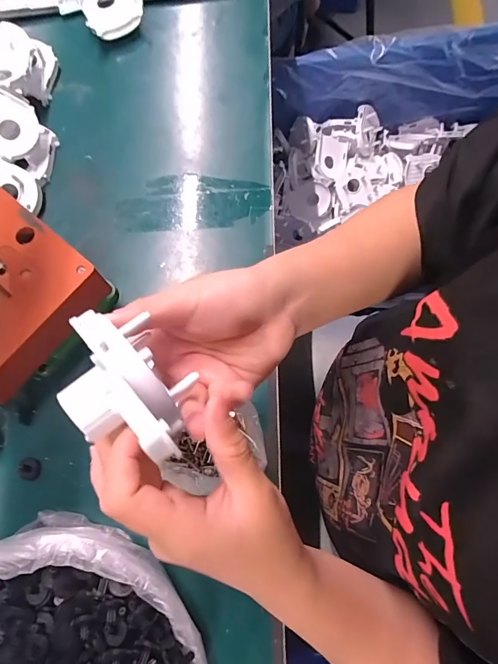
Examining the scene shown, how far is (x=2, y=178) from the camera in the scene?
1.395ft

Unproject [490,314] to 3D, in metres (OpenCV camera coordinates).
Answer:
(0.122, -0.008, 0.208)

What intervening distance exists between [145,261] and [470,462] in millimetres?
343

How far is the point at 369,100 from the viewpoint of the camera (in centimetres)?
76.7

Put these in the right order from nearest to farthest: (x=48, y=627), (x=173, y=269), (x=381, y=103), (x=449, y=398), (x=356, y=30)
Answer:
(x=449, y=398), (x=48, y=627), (x=173, y=269), (x=381, y=103), (x=356, y=30)

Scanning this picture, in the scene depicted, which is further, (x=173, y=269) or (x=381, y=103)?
(x=381, y=103)

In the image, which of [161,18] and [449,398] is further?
[161,18]

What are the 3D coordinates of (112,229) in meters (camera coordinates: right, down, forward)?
(-0.150, -0.111, 0.432)

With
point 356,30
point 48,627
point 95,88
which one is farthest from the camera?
point 356,30

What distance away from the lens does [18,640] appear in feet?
0.853

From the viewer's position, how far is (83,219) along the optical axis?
1.439ft

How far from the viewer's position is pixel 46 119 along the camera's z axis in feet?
1.585

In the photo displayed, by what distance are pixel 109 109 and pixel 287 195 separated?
374 mm

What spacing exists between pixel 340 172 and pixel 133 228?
0.481 m

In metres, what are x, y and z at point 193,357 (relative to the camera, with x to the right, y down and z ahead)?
(-0.034, 0.016, 0.234)

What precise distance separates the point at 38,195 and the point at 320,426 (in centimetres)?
40.1

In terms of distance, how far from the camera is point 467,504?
19.3 centimetres

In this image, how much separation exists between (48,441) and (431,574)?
12.92 inches

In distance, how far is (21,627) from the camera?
26.5 centimetres

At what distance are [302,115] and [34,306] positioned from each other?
644 millimetres

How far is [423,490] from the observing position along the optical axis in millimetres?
216

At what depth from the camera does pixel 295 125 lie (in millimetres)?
761
